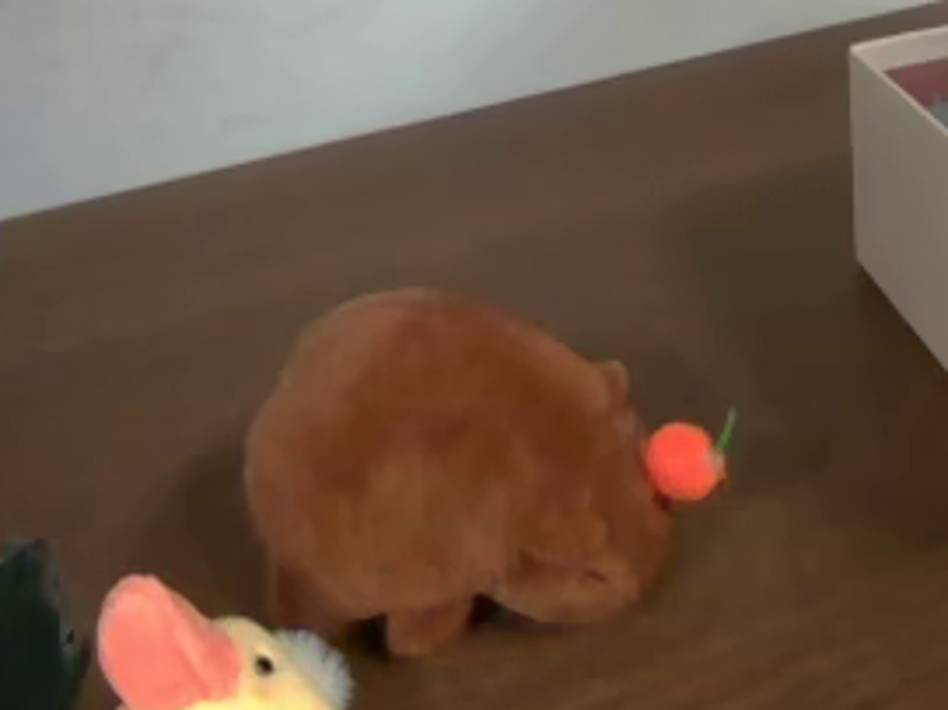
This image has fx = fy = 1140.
the brown plush how wide
(Unit: inches) A rough figure will do.
4 inches

How far away from the viewer does the brown plush sit (inches)? A rough figure will do.
11 inches

